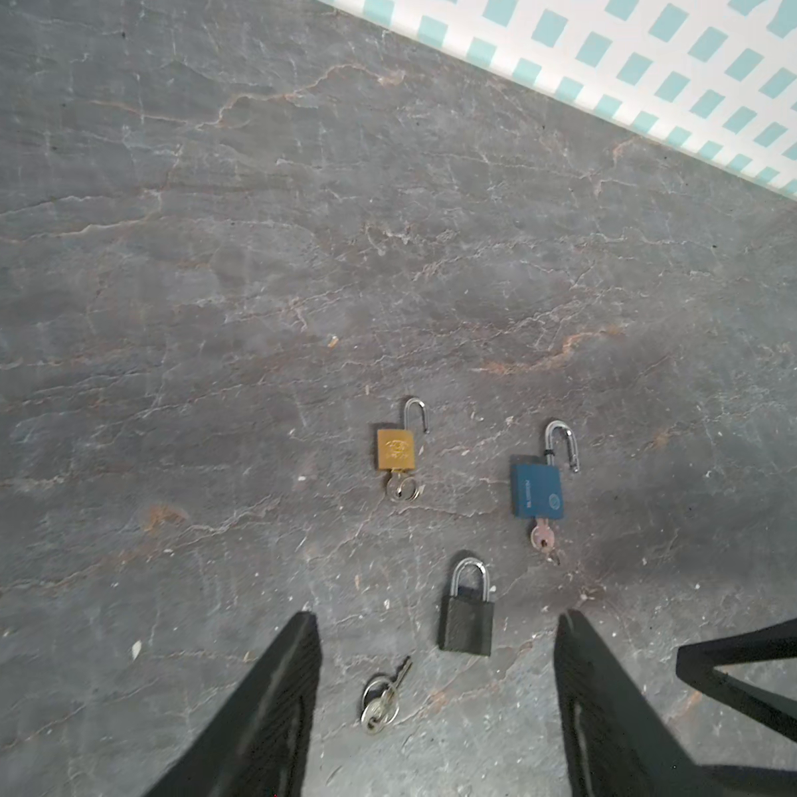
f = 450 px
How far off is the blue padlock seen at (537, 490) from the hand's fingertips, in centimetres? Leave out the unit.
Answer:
23
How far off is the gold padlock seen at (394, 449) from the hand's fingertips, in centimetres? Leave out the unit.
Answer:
20
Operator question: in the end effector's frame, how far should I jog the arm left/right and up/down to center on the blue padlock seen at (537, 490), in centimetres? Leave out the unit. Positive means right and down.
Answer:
8, 11
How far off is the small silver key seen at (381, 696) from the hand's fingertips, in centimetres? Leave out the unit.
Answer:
19
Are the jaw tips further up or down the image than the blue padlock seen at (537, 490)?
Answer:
down
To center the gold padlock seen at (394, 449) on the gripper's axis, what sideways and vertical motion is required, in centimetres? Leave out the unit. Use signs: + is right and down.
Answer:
-2, 8
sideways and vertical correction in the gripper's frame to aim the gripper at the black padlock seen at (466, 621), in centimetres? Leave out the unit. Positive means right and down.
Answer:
2, 15
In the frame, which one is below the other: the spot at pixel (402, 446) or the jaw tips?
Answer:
the jaw tips
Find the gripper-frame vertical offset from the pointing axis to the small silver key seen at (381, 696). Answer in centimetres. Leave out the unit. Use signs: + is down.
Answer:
17
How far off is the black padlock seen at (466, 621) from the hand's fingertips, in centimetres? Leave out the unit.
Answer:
19
